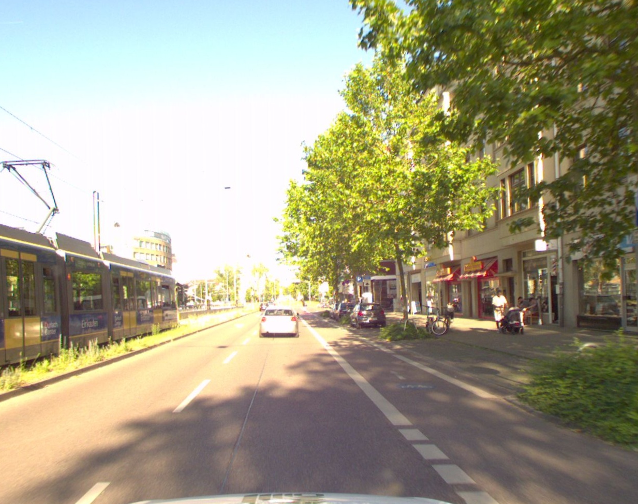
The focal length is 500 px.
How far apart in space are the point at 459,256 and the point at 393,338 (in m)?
13.8

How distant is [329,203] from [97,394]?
1341cm

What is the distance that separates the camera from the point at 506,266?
26.5 m

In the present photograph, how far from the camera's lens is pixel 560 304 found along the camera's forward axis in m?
21.0

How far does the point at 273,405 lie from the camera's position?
7590mm

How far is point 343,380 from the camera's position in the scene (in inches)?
395

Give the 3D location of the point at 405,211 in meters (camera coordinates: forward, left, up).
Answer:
(19.13, -3.12, 1.39)

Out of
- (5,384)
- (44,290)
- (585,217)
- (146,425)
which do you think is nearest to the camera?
(146,425)

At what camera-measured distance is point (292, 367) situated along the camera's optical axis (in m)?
12.3

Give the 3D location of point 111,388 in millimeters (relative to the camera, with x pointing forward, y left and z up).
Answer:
(8966, 3934, -2552)

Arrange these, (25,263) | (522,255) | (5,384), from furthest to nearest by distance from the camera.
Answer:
1. (522,255)
2. (25,263)
3. (5,384)

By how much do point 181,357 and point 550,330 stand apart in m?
14.0

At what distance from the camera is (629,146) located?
252 inches

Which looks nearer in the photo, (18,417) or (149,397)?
(18,417)

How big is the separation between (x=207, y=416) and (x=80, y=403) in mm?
2455

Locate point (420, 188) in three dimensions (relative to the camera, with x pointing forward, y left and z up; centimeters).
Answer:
(1809, -344, 211)

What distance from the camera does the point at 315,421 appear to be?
257 inches

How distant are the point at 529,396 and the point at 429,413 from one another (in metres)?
1.52

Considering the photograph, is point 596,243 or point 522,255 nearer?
point 596,243

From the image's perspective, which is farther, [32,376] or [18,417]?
[32,376]

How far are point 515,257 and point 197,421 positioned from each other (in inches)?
859

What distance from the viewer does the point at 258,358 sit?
46.7ft

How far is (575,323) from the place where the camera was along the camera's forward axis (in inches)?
787
